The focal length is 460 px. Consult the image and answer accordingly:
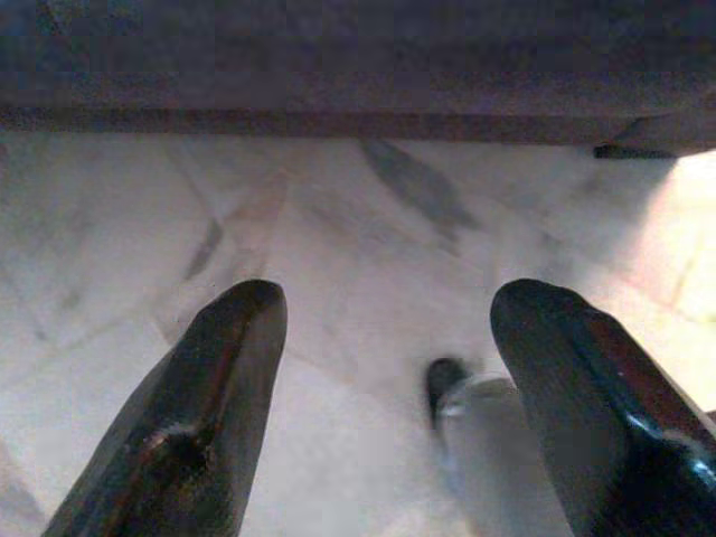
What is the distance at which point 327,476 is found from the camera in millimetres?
627

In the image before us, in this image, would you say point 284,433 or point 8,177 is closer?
point 284,433

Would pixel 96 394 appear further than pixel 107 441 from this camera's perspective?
Yes

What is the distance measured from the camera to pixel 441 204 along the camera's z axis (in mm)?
664

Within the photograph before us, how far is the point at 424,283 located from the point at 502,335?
0.552m

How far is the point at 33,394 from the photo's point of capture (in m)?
0.674

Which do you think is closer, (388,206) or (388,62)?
(388,62)

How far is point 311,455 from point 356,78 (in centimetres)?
49.7

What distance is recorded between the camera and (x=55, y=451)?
66.3cm

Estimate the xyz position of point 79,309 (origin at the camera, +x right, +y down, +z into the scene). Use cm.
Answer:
(-43.4, 6.4, 69.5)

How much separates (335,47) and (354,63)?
21 mm

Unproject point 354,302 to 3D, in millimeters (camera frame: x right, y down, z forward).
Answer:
(-11, 50, 654)

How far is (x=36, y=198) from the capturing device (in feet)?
2.648

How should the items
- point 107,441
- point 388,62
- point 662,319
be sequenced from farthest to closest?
point 662,319, point 388,62, point 107,441

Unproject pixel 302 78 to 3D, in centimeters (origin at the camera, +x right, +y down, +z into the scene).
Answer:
(-4.8, -15.2, 36.6)

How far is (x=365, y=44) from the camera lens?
0.318 m

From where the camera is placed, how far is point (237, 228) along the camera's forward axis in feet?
2.254

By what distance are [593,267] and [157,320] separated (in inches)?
25.25

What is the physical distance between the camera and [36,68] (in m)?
0.377

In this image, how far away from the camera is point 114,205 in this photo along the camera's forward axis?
2.487 feet

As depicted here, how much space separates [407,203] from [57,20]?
1.496 ft

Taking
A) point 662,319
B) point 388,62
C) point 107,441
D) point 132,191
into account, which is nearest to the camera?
point 107,441

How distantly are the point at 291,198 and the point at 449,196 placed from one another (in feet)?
0.768
